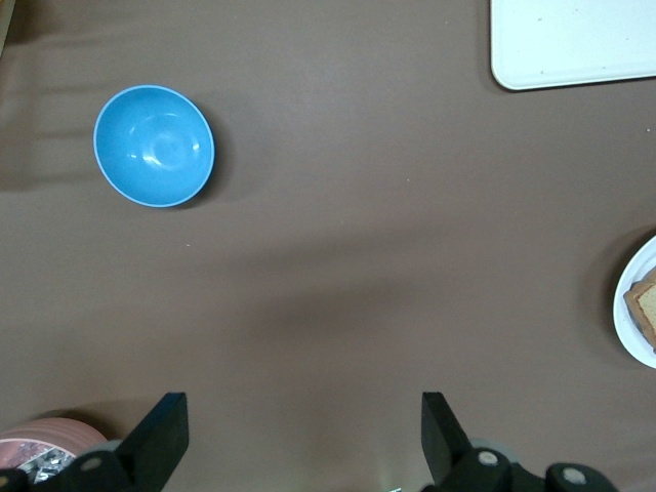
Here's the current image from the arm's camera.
**Question:** How far does the blue bowl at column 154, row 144 sit from the gripper fingertips (millimeters)? Number only.
**Answer:** 434

